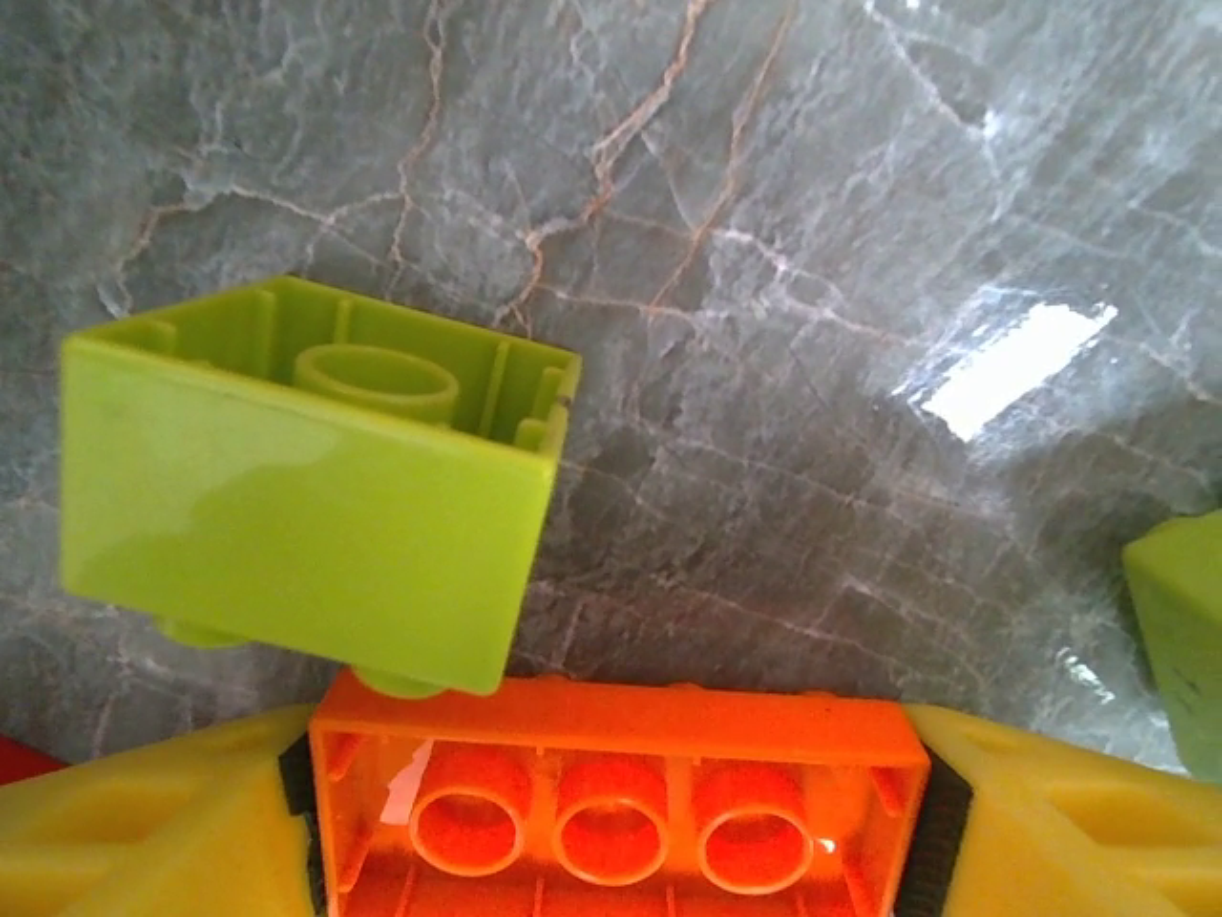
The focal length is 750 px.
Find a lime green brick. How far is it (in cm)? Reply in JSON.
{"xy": [306, 488], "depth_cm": 4.9}
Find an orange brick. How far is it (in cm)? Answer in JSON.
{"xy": [613, 810], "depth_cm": 8.7}
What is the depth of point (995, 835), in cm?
6.4
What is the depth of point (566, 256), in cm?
7.3
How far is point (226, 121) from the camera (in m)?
0.07
